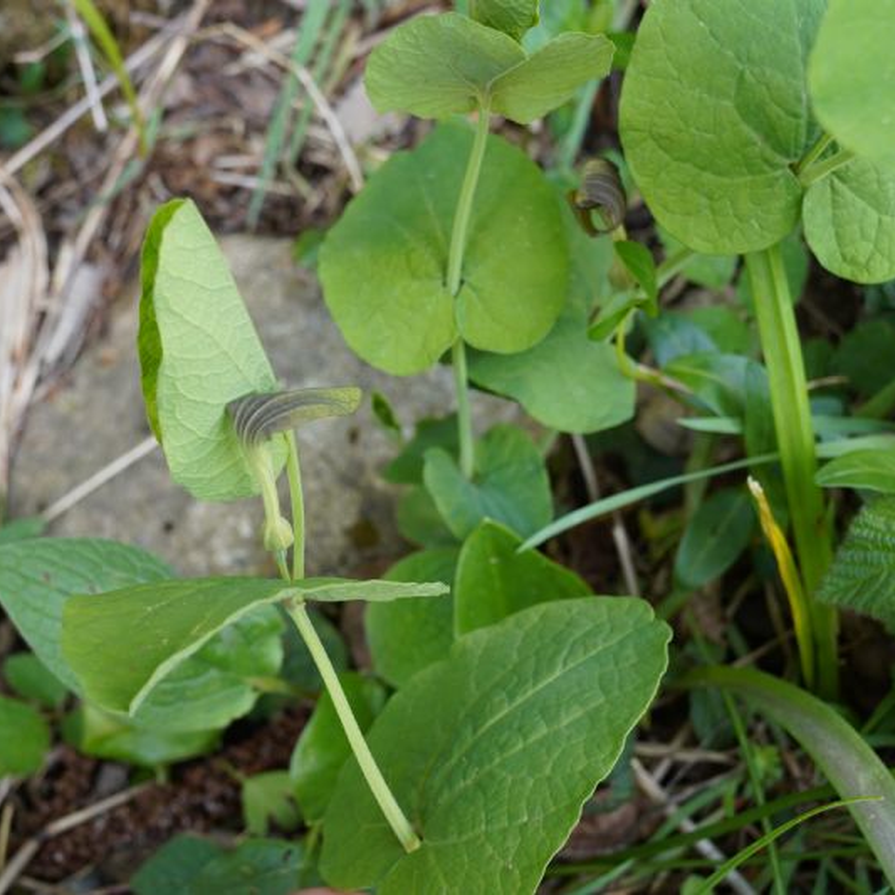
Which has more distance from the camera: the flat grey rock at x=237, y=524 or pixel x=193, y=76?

I'd go with pixel x=193, y=76.

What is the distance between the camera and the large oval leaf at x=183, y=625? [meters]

Estimated at 0.28m.

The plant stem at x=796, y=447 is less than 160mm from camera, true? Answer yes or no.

No.

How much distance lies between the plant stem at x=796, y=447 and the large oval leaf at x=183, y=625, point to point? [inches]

Around 6in, point to point.

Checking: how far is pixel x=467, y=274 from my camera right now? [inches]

It's roughly 14in from the lens.

